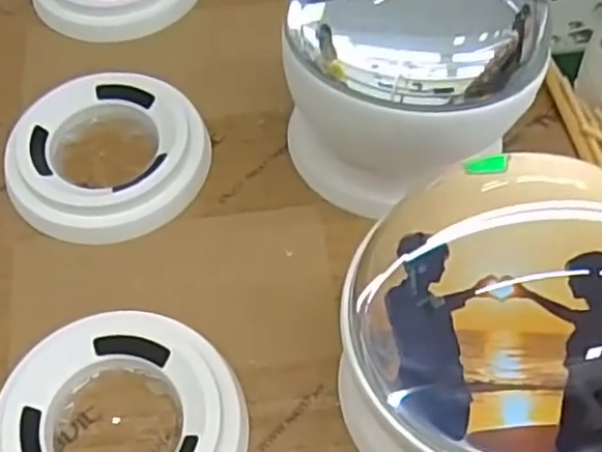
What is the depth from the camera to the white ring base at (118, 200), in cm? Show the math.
Opposite edges: (3, 157), (211, 157)
True size parallel to the image plane ≈ 7.4 cm
Apparent size = 211 − 3 = 208 px
Focal length ≈ 710 px
Distance = focal length × true size ÷ apparent size = 710 × 7.4 ÷ 208 = 25.3 cm
